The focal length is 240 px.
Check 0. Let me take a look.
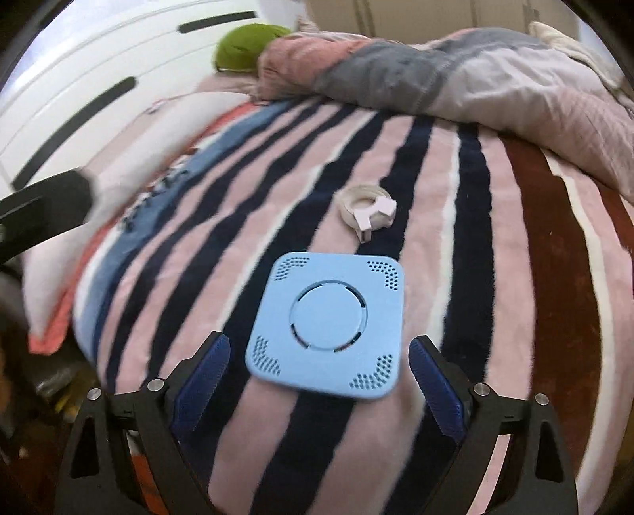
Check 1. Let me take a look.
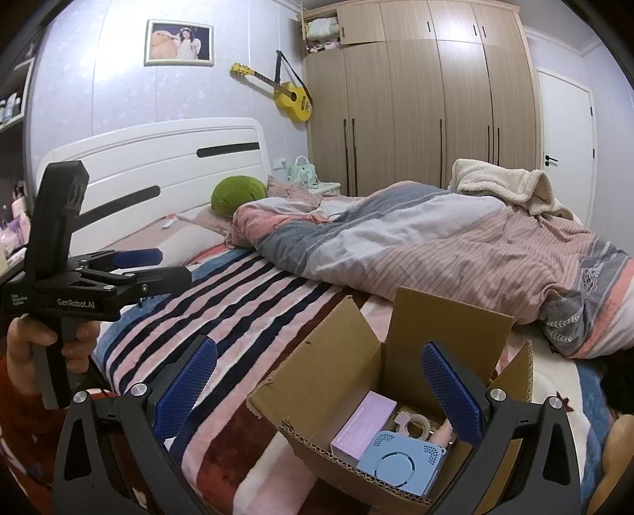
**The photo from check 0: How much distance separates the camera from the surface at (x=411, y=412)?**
10.8 centimetres

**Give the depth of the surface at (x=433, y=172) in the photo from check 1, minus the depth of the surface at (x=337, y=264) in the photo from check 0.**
158.7 centimetres

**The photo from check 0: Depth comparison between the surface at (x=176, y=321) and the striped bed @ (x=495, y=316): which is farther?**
The surface at (x=176, y=321)

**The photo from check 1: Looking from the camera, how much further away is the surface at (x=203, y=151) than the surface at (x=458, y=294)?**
73.4 centimetres

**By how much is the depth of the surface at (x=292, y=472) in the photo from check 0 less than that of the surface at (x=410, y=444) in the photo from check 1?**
8.5 centimetres

